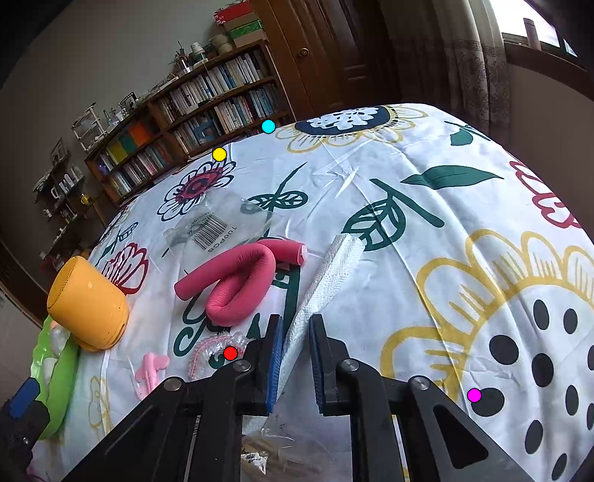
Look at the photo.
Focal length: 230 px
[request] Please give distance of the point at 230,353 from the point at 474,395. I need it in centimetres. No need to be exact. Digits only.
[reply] 14
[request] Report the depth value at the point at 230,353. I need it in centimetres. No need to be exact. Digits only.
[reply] 13
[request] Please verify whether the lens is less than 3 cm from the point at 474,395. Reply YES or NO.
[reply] NO
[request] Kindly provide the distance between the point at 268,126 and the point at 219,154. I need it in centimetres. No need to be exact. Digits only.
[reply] 116
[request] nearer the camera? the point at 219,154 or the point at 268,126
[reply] point at 219,154
